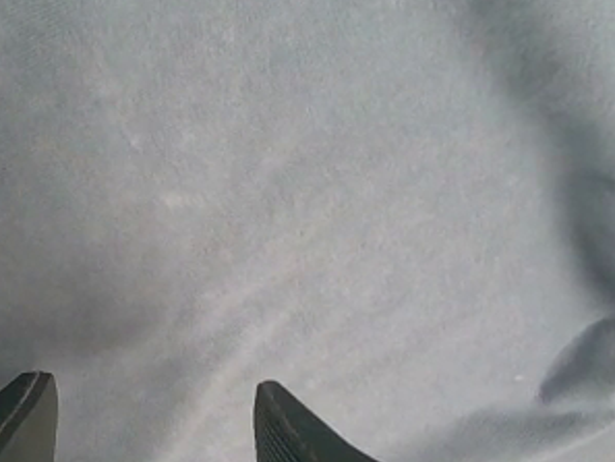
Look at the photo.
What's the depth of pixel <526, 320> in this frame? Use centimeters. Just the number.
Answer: 24
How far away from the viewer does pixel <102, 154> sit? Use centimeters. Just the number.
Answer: 14
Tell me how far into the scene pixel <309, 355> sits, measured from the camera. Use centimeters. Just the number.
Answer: 20
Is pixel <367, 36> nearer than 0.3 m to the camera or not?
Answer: yes
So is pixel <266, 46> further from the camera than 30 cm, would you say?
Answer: no
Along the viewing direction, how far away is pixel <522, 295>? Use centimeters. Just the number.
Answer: 23
